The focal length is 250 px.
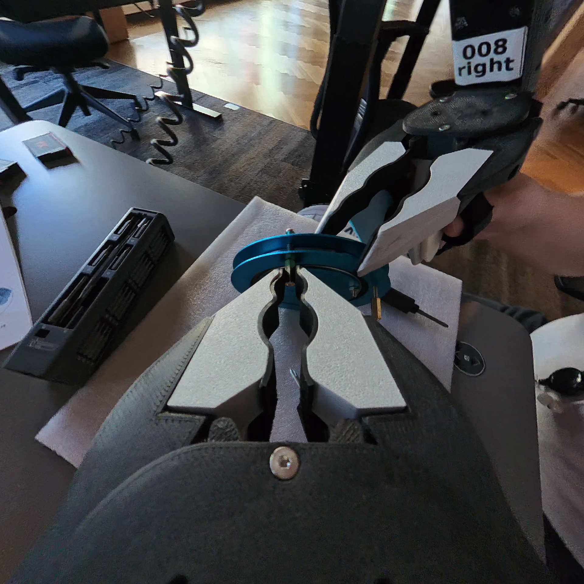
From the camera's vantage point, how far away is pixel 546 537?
0.26 m

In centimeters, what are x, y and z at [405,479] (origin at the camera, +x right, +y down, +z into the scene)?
(2.2, 3.6, 4.8)

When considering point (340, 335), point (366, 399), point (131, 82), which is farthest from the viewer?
point (131, 82)

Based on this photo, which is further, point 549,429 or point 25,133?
point 25,133

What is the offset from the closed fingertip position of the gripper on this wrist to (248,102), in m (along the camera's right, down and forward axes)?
(-0.358, -1.526, 1.843)

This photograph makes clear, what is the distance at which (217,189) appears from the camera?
1403 mm

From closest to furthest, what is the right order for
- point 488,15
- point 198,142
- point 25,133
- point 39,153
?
point 488,15 → point 39,153 → point 25,133 → point 198,142

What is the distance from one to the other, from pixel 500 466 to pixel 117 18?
12.459 feet

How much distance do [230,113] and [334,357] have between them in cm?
232.4

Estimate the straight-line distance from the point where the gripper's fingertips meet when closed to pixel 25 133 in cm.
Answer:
50.8

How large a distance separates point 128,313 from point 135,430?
211 mm

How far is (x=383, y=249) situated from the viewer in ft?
0.44

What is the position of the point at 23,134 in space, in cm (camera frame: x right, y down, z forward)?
(-40.2, -23.6, 36.7)

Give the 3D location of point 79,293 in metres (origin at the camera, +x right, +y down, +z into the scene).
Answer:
(-0.175, 0.002, 0.202)

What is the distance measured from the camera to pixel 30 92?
1734 mm

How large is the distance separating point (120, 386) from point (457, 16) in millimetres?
339

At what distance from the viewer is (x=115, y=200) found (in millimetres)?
312

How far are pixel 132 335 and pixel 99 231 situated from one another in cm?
14.9

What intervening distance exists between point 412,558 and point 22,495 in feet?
0.82

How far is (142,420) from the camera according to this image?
0.202 ft

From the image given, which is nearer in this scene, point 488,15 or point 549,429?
point 488,15

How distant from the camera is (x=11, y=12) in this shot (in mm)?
777

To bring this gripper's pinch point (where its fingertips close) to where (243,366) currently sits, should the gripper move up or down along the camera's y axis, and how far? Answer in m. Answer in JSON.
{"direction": "down", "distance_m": 0.037}

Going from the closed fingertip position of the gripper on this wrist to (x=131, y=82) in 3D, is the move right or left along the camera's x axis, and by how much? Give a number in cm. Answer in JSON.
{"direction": "left", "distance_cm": 128.9}

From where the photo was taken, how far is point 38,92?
1.75m

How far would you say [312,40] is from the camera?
3033mm

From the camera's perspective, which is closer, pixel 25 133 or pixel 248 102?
pixel 25 133
